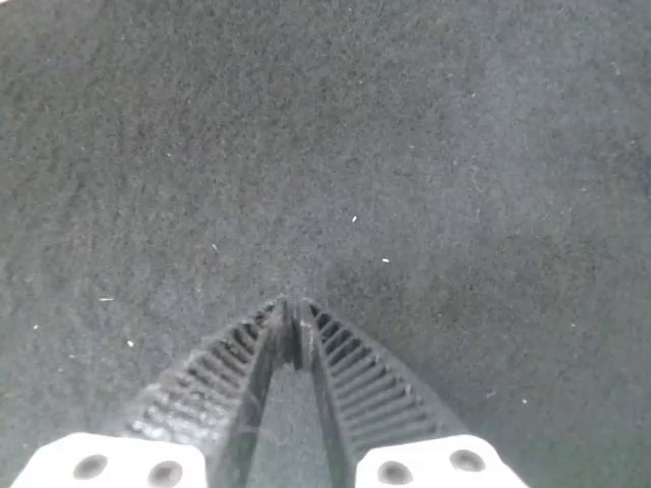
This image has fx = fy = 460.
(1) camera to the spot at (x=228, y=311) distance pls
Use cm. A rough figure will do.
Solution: about 14 centimetres
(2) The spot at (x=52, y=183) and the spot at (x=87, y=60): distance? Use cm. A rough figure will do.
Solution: about 4 centimetres
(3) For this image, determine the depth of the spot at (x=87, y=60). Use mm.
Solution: about 153 millimetres
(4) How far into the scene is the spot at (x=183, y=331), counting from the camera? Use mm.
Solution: about 143 millimetres
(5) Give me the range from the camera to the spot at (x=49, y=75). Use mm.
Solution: about 157 millimetres
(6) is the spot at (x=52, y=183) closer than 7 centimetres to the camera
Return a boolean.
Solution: false
